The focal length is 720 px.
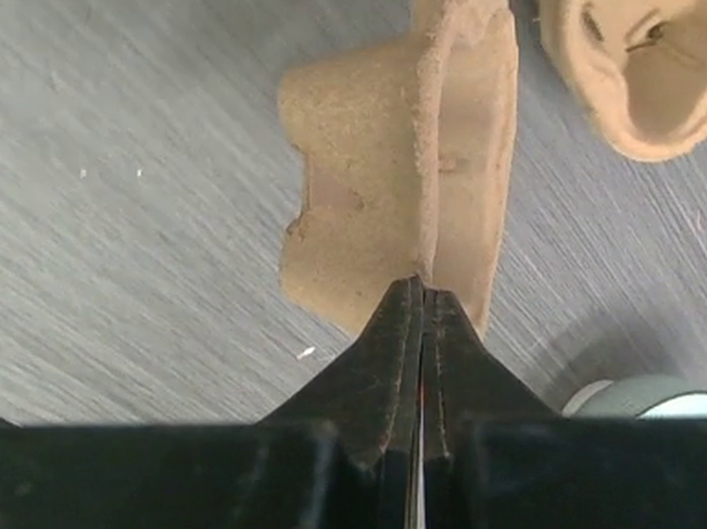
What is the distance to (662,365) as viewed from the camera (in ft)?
1.39

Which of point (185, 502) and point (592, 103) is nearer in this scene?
point (185, 502)

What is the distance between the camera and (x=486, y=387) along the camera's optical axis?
0.291 feet

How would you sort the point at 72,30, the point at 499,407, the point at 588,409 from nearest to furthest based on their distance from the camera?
1. the point at 499,407
2. the point at 72,30
3. the point at 588,409

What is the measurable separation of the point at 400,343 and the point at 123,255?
20.0 centimetres

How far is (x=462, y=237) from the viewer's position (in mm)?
149

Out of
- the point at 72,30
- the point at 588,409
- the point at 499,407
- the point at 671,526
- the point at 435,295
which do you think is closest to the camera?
the point at 671,526

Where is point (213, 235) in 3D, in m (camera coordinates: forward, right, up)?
(0.291, -0.054, 0.012)

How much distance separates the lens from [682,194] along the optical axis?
14.35 inches

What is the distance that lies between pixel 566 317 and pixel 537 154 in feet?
0.33

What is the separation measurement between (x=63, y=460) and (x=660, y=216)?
1.234 feet

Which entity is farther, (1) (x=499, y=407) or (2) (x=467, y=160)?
(2) (x=467, y=160)

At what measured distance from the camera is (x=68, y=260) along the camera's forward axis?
0.28m

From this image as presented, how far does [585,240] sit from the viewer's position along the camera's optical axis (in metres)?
0.36

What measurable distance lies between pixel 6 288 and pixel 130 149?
2.69 inches

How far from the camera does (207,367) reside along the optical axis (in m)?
0.32

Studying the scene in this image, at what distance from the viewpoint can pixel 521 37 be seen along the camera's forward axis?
0.960ft

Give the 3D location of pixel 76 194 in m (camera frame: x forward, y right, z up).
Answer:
(0.267, -0.098, 0.025)

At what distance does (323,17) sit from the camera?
263mm

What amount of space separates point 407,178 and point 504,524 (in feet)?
0.39

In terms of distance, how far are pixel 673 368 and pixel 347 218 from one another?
0.34m

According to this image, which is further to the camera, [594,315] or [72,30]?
[594,315]

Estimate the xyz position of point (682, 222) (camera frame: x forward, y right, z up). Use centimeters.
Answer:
(37.4, 18.0, 2.3)
